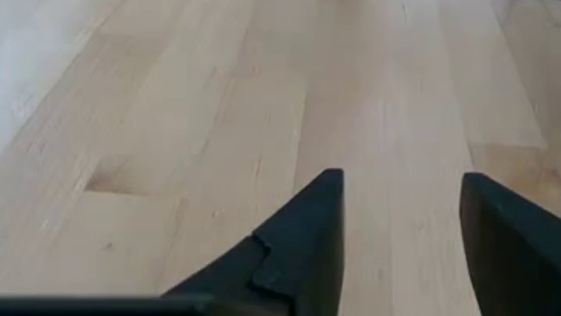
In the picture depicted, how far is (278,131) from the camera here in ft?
0.933

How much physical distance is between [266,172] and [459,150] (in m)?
0.106

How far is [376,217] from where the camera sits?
0.794 feet

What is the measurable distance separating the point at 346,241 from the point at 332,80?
0.119 meters

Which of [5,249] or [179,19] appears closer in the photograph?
[5,249]

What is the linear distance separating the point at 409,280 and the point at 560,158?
0.409 feet

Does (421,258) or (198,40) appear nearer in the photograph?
(421,258)

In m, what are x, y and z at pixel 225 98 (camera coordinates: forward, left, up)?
(0.304, 0.031, 0.035)

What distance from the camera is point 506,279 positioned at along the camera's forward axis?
0.259 ft

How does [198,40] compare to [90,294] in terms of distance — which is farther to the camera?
[198,40]

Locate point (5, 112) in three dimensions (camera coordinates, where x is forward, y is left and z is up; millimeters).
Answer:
(294, 142, 25)

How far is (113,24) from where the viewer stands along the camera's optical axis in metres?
0.359

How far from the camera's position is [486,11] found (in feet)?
1.265

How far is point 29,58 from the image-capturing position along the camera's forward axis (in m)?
0.329

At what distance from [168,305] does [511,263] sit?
5.9 centimetres

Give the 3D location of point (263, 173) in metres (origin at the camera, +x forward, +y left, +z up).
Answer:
(0.262, 0.008, -0.007)

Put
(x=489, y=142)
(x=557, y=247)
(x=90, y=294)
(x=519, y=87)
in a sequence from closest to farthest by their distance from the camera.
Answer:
(x=557, y=247)
(x=90, y=294)
(x=489, y=142)
(x=519, y=87)

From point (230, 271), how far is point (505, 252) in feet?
0.142

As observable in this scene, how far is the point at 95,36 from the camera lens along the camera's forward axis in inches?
13.69

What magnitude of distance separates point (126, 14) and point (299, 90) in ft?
0.471

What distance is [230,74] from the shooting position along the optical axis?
1.052 ft

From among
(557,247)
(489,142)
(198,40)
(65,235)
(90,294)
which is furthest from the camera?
(198,40)

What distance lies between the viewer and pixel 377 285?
0.710 feet
